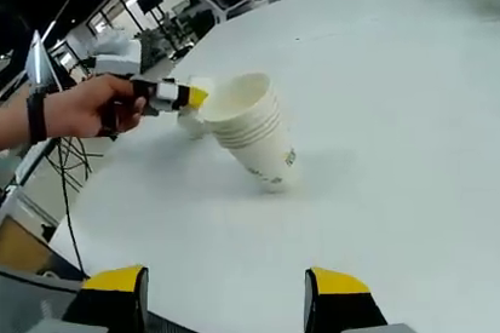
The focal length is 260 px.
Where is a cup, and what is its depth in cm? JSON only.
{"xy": [240, 114], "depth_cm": 20.4}
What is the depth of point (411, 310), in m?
0.119
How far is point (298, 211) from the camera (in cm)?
24.5
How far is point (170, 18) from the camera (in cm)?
444.6
